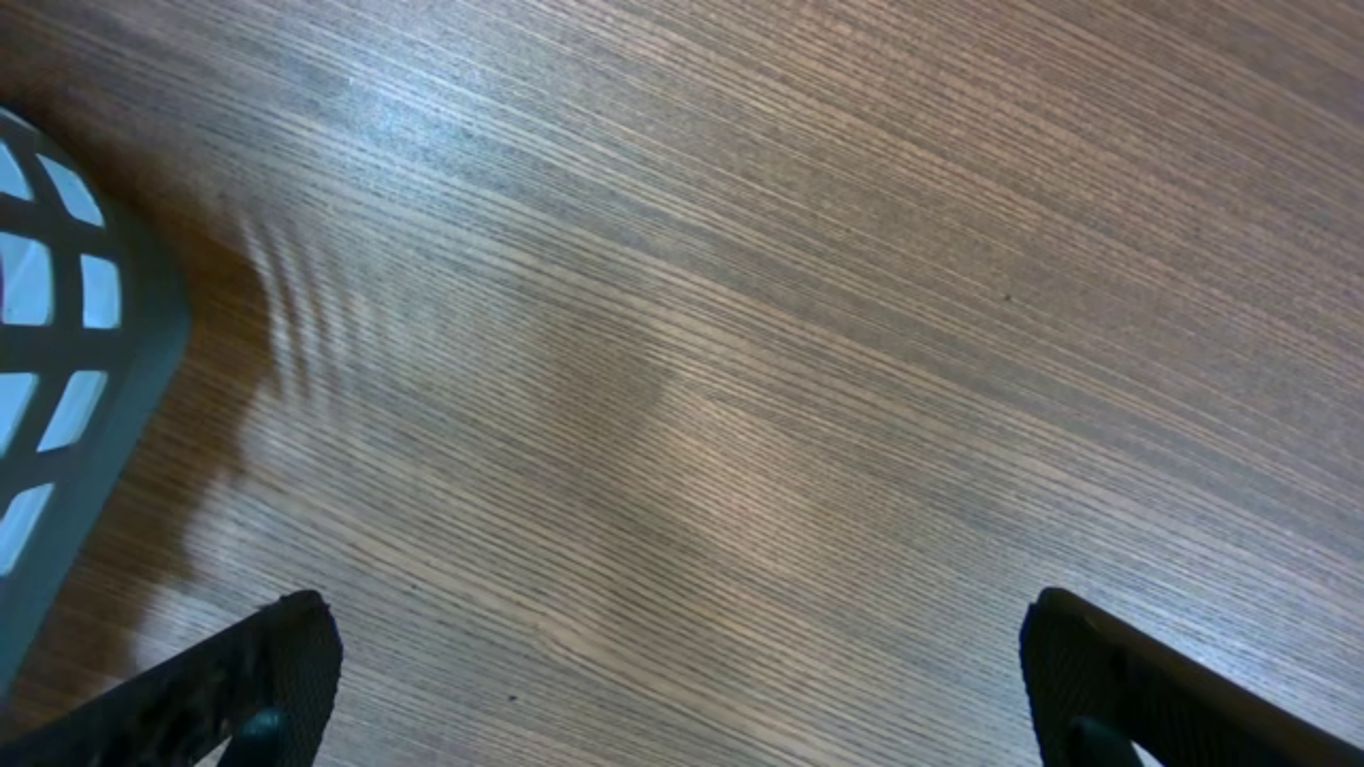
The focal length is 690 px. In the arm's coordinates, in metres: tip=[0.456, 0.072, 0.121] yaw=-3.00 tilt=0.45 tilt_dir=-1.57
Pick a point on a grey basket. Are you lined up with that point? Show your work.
Grey basket: at (92, 290)
Where the gripper would land: (655, 485)
Error right in the picture ≈ -0.136 m
Error up in the picture ≈ 0.055 m
Picture right, in the arm's axes = (cos(yaw), sin(yaw)) = (cos(-3.00), sin(-3.00)) = (-0.990, -0.141)
Picture up, in the arm's axes = (-sin(yaw), cos(yaw)) = (0.141, -0.990)
Move = error right × picture right + error up × picture up = -0.136 × (-0.990, -0.141) + 0.055 × (0.141, -0.990) = (0.142, -0.035) m
Goal = tip + move = (0.456, 0.072) + (0.142, -0.035) = (0.598, 0.037) m
Length of the move = √(0.142² + (-0.035)²) = 0.146 m
Lined up (within 0.02 m)? 0.146 ≥ 0.02, so no
